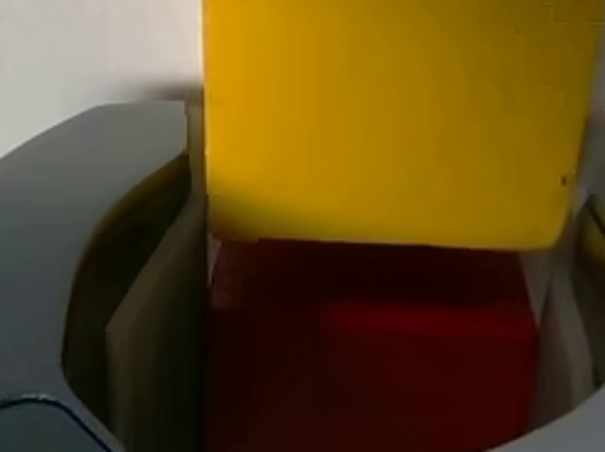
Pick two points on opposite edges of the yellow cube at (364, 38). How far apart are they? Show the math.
Actual size ~ 3.8 cm
Edge pixels: (205, 38), (598, 38)
Size in pixels = 598 - 205 = 393 px
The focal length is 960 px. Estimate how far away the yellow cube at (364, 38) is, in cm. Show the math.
Distance from the camera = focal length * actual size / size in pixels = 960 * 3.8 / 393 = 9.3 cm
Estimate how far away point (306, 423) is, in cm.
12.0
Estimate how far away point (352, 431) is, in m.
0.119
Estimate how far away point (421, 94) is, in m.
0.095
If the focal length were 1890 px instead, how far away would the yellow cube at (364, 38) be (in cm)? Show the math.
Distance from the camera = focal length * actual size / size in pixels = 1890 * 3.8 / 393 = 18.3 cm
